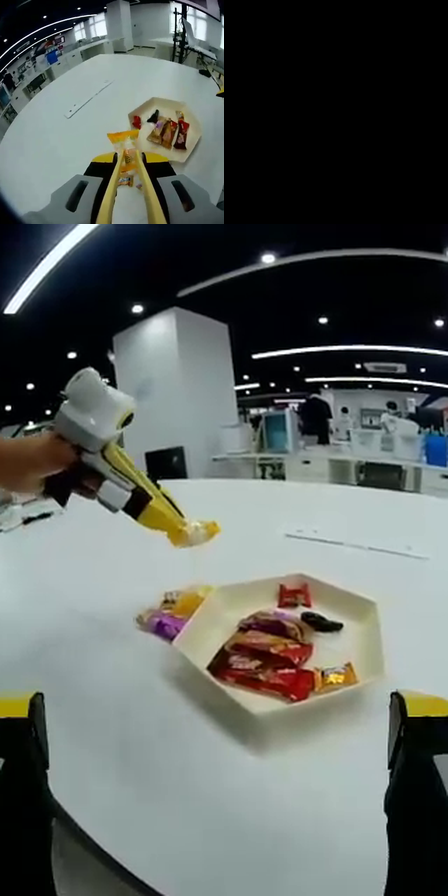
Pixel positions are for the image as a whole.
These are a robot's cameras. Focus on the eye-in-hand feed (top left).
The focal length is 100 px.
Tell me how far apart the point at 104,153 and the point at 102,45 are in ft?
9.630

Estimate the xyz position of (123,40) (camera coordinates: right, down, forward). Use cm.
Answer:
(33.3, -288.7, 317.5)

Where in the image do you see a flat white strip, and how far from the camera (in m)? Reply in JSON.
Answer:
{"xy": [88, 98], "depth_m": 0.433}

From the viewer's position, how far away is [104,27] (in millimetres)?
3607

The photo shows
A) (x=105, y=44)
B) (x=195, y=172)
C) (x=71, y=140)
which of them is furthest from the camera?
(x=105, y=44)

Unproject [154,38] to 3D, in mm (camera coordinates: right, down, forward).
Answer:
(1675, -3238, 3093)

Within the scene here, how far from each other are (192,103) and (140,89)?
0.226 meters

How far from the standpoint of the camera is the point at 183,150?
187mm

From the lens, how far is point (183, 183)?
1.58 inches

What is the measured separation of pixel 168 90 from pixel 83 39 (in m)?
6.085

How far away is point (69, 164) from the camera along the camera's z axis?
0.242 m

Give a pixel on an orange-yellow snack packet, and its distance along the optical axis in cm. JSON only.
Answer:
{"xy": [124, 138], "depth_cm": 14.9}

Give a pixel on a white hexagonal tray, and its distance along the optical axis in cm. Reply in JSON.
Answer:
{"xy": [154, 104], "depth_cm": 31.0}

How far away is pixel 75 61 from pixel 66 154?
7.514 feet

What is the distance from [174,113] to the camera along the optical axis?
27.3 centimetres

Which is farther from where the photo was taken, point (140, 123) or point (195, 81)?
point (195, 81)

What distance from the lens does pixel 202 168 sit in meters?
0.138

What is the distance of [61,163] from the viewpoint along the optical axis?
0.816ft

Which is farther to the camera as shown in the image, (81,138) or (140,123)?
(81,138)

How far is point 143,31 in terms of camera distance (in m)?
3.161
